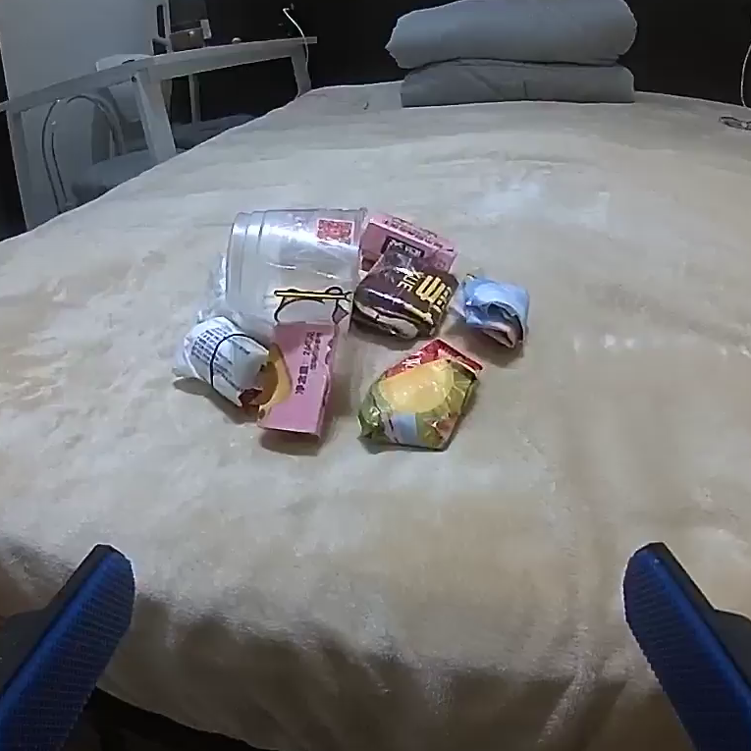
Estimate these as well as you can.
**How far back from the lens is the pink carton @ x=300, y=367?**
325 mm

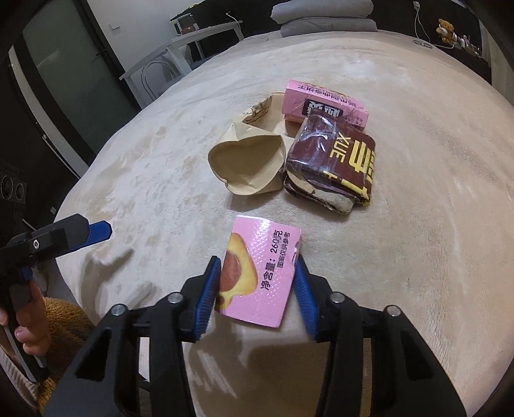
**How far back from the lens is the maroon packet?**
107 mm

